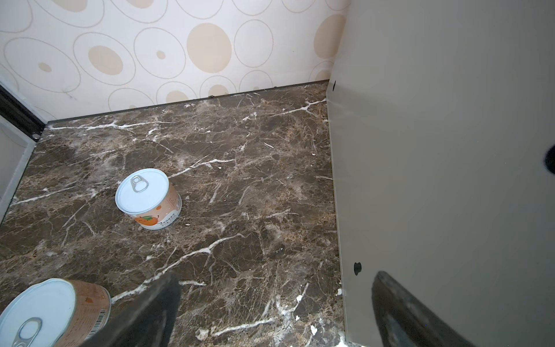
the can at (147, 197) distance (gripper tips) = 280 mm
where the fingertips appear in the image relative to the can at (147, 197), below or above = below
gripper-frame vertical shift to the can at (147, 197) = down 75 mm
